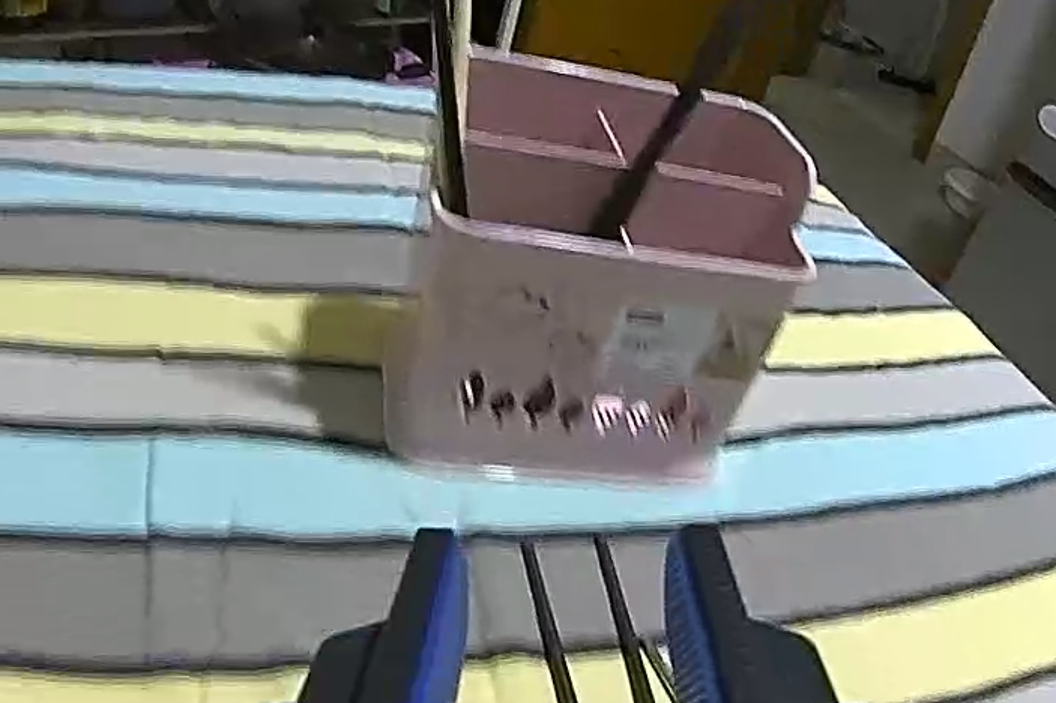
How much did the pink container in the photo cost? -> Can't tell from the photo
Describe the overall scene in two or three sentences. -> A pink divided container holding some long, thin items stands on a surface covered with a striped cloth in blue, yellow and grey. Two gripper fingers with blue inner sides reach in from the bottom edge, with thin dark sticks between them. Part of a room with a floor and a pale wall is visible in the background.
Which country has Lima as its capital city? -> Peru
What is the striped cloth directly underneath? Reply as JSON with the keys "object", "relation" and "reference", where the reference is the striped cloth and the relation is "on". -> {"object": "pink container", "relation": "on", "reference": "striped cloth"}
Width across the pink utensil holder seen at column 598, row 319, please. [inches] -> 5.5 inches
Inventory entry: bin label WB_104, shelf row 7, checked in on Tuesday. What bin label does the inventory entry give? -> The bin label is WB_104.
